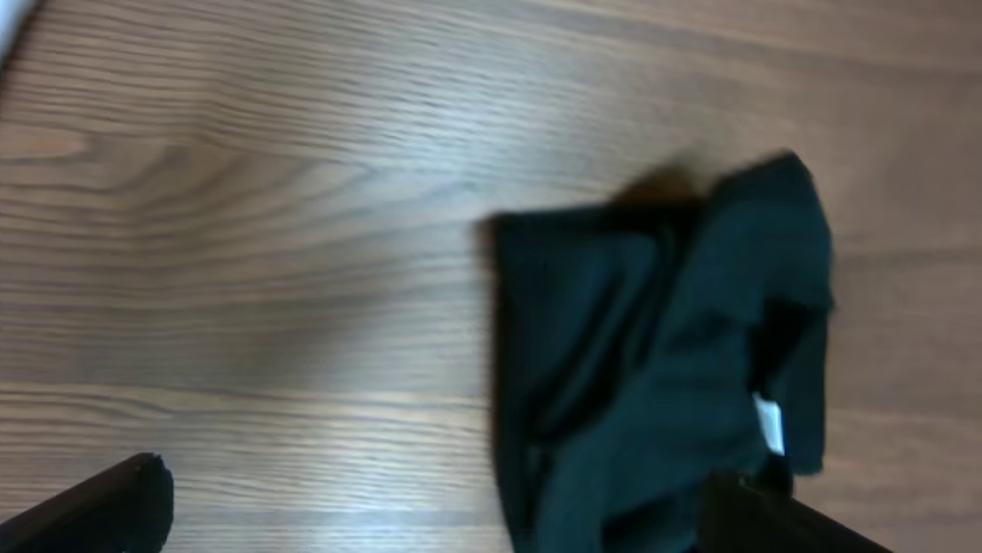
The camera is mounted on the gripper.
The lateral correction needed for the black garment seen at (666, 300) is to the right.
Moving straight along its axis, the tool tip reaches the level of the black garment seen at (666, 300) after 14 cm.
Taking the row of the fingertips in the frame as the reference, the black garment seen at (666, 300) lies above it.
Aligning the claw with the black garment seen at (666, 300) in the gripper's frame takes 10 cm to the right and 4 cm down.
